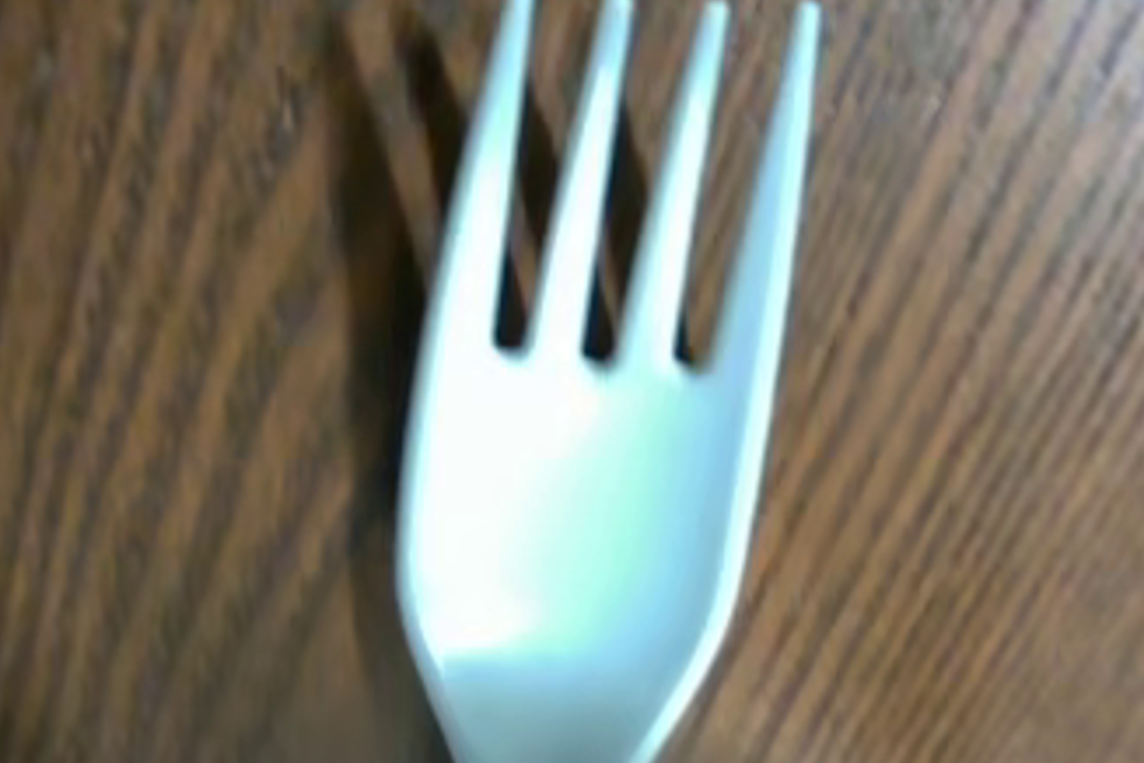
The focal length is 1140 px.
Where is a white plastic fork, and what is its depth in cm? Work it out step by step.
Position in the image: (582, 474)
Edge pixels: (400, 544), (731, 598)
Size in the image = √((731 - 400)² + (598 - 544)²) = 335 px
Physical size ≈ 2.4 cm
Depth = focal length · physical size / size in the image = 1140 · 2.4 / 335 = 8.2 cm
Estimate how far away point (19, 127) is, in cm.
7.5
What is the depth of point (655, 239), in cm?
7.5
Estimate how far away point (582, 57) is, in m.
0.073
